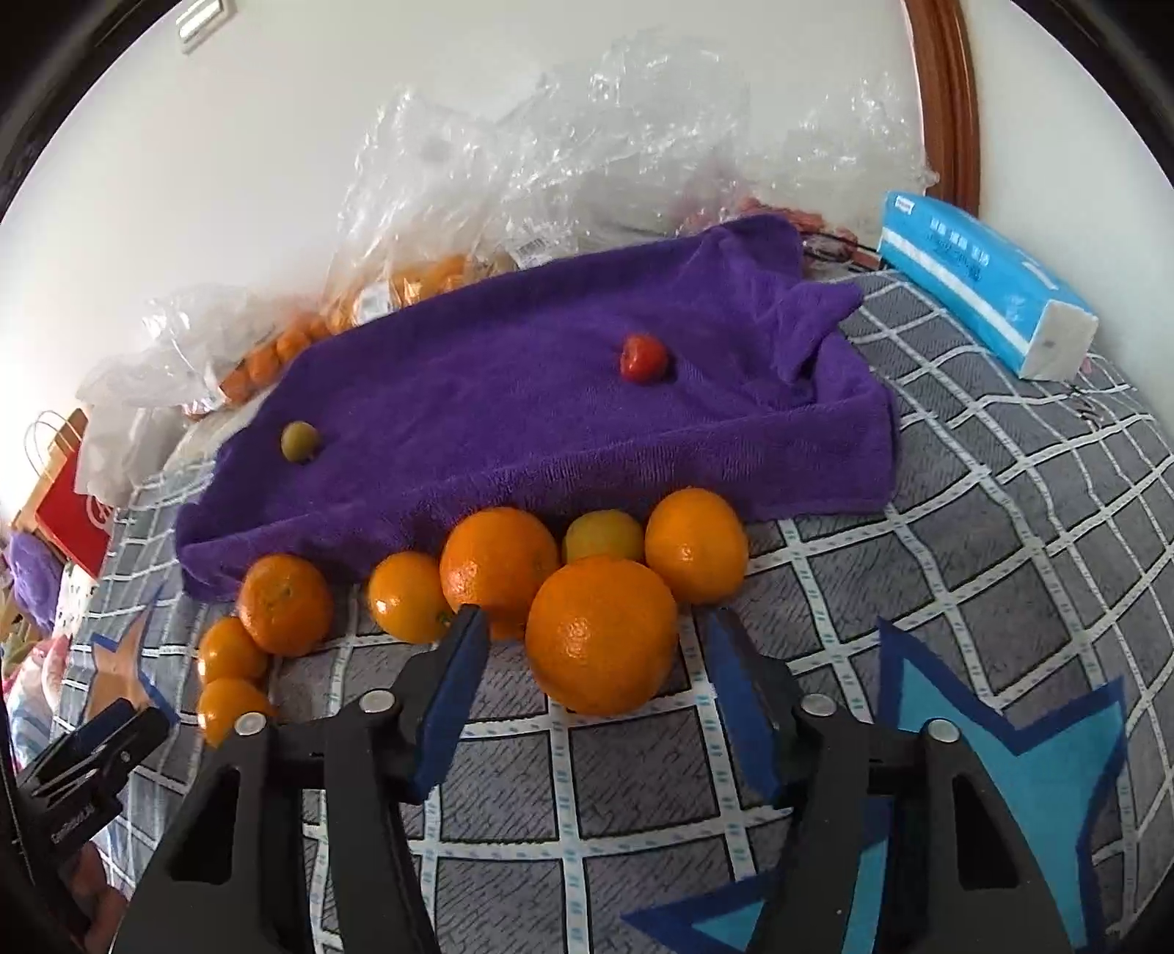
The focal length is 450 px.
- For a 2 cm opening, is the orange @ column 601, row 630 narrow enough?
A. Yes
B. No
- B. No
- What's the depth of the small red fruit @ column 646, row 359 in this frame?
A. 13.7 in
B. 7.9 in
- B. 7.9 in
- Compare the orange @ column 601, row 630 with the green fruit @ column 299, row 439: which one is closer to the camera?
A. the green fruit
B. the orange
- B. the orange
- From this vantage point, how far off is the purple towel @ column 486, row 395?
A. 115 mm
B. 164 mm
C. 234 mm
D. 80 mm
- C. 234 mm
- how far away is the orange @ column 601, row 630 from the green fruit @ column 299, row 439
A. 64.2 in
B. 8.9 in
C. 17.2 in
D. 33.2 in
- B. 8.9 in
